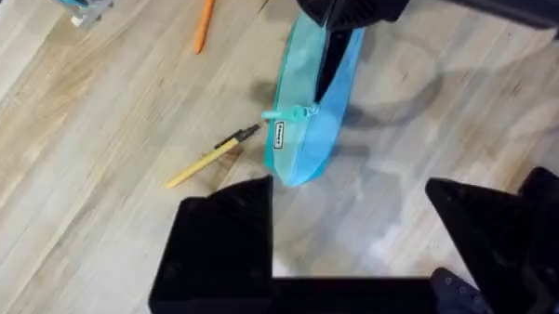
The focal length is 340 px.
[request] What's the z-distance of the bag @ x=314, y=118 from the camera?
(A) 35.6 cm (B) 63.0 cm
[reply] A
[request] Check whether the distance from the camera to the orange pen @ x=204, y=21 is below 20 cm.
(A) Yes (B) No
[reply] B
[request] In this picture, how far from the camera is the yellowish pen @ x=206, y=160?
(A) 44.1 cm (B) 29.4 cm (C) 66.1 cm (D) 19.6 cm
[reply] A
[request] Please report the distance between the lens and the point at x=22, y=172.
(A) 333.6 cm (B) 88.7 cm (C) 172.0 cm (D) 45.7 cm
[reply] D
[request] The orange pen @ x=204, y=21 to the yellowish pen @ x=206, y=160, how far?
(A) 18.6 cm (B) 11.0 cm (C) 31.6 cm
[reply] A
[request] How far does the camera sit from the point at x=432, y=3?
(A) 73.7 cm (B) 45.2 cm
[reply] B
